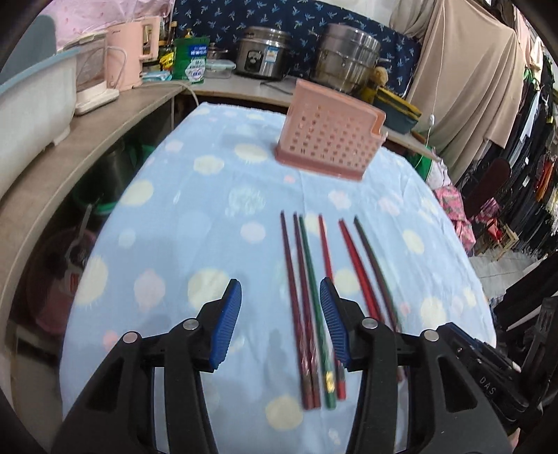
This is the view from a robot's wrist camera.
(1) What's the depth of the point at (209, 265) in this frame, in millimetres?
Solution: Its depth is about 211 mm.
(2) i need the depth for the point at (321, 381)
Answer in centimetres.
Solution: 15.8 cm, roughly.
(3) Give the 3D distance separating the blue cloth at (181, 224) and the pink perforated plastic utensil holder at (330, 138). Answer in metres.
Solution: Estimated: 0.266 m.
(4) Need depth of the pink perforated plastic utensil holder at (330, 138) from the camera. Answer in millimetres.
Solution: Maybe 334 mm.
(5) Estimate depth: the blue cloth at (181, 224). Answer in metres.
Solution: Approximately 0.233 m.
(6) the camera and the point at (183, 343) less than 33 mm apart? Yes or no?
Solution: no
